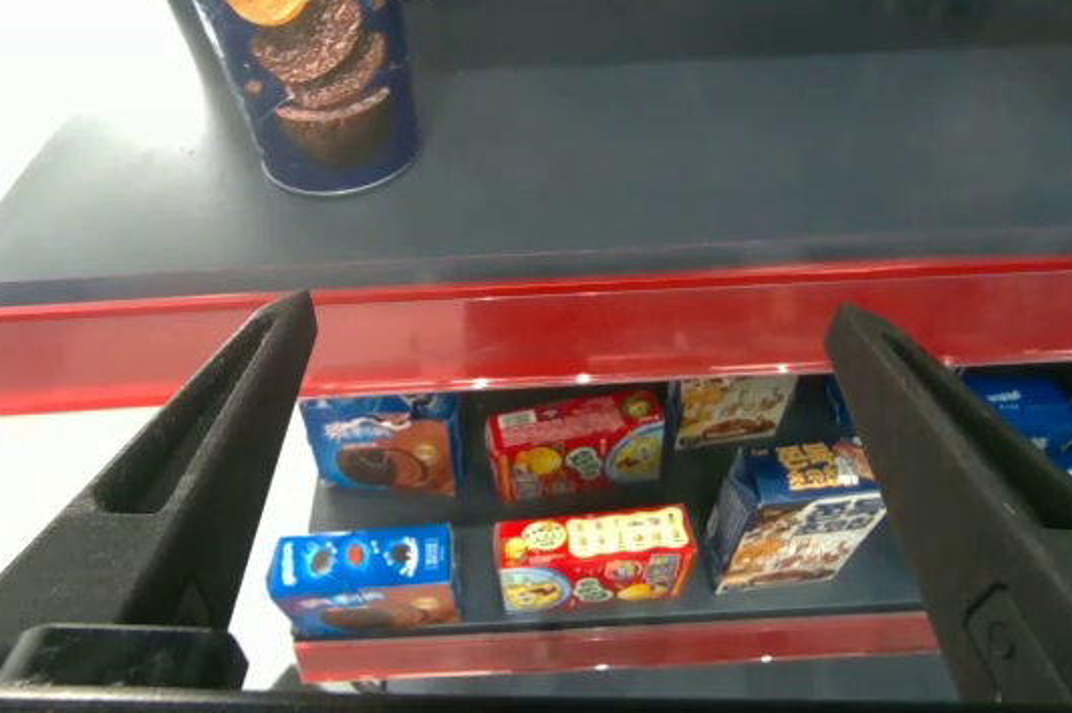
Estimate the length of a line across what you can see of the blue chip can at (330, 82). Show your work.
Real size: about 5.9 cm
Edge pixels: (241, 94), (409, 73)
Size in the image = sqrt((409 - 241)^2 + (94 - 73)^2) = 169 px
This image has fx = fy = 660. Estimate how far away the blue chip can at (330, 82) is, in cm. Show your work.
Depth = focal length * real size / size in the image = 660 * 5.9 / 169 = 23.0 cm
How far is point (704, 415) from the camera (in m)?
0.596
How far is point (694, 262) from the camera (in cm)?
22.7
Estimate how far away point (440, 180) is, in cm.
25.6
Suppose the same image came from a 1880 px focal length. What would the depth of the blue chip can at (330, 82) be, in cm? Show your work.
Depth = focal length * real size / size in the image = 1880 * 5.9 / 169 = 65.6 cm
